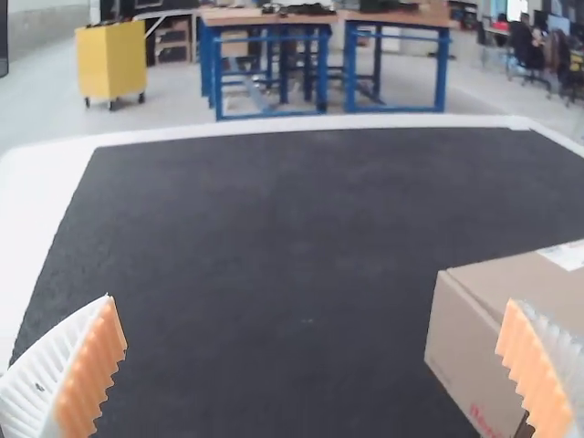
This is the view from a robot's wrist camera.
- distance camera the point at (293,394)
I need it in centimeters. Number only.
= 36.3
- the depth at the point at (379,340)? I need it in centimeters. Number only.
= 42.5
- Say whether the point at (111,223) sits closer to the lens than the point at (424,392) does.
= nope
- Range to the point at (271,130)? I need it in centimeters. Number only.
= 101.0
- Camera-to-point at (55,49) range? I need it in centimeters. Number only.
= 676.5
